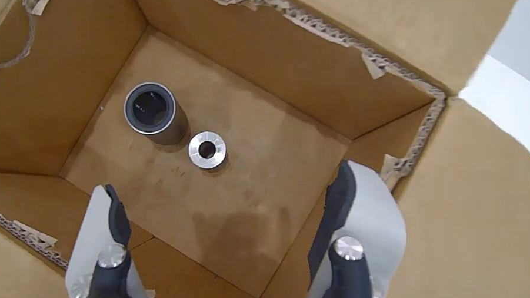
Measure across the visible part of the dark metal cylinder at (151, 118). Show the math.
Actual span ≈ 4.9 cm
Opposite edges: (134, 130), (177, 102)
Apparent span = sqrt((177 - 134)^2 + (130 - 102)^2) = 51 px
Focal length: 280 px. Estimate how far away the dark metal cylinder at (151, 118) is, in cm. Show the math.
Depth = focal length * actual span / apparent span = 280 * 4.9 / 51 = 26.9 cm
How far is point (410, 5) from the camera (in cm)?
16.8
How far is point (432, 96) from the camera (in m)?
0.18
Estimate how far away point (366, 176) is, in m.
0.10
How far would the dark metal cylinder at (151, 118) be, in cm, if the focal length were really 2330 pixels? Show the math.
Depth = focal length * actual span / apparent span = 2330 * 4.9 / 51 = 223.9 cm
